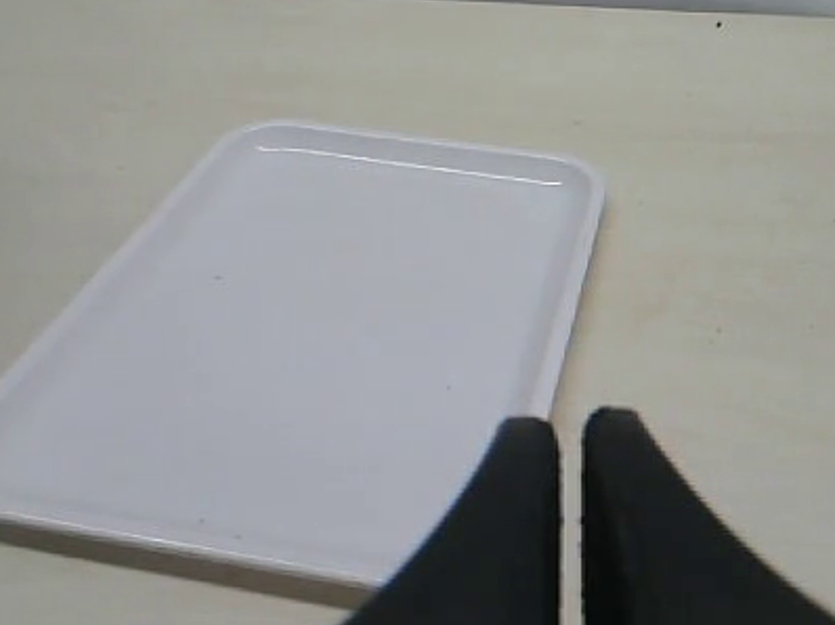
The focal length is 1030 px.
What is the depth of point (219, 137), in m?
0.541
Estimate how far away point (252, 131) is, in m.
0.532
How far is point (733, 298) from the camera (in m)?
0.438
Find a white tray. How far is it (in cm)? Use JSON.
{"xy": [282, 382], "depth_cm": 39.3}
